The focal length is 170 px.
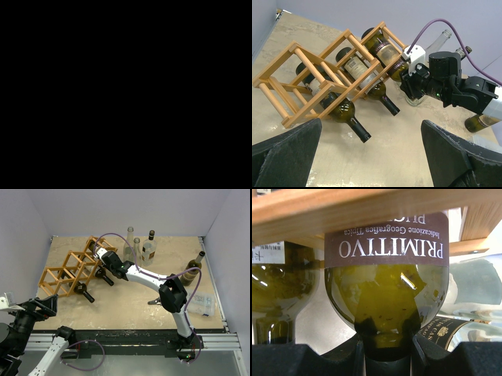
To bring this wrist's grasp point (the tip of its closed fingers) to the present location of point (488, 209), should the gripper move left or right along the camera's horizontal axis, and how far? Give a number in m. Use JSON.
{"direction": "right", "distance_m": 0.043}

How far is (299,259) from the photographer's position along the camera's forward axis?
0.130m

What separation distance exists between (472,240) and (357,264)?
10.2 cm

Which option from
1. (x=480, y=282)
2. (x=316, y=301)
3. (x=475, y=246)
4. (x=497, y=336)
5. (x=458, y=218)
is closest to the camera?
(x=475, y=246)

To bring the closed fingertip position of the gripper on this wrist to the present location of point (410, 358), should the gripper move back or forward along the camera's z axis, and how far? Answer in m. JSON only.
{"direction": "back", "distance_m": 0.060}

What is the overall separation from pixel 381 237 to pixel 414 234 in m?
0.014

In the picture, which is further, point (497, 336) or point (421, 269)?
point (497, 336)

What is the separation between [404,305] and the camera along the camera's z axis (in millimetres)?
80

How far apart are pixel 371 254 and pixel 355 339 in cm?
5.3

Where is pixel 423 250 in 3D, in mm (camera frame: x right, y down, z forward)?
(20, -14, 73)

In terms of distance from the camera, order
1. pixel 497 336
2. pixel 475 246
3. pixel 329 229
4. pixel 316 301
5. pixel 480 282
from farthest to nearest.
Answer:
pixel 316 301
pixel 480 282
pixel 497 336
pixel 475 246
pixel 329 229

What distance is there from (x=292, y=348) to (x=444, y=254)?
76 mm

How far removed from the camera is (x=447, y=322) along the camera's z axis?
0.207m

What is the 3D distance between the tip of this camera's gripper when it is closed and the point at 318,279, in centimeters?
7.3

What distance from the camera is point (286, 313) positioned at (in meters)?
0.138

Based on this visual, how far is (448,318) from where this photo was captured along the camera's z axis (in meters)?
0.222

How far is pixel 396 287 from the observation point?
76 millimetres

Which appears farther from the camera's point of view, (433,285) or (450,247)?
(450,247)

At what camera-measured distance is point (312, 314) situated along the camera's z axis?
23.2 centimetres

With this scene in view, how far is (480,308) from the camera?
20.9 centimetres

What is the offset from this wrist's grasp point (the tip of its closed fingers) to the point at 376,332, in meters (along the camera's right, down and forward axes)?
(-0.010, -0.012, -0.058)

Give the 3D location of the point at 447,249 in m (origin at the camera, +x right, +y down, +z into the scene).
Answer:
(0.038, -0.018, 0.088)

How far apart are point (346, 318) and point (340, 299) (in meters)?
0.013

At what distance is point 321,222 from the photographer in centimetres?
6.2

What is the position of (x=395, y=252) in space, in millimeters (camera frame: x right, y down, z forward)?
(8, -12, 71)

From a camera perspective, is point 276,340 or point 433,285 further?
point 276,340

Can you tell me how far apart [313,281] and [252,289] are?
40 millimetres
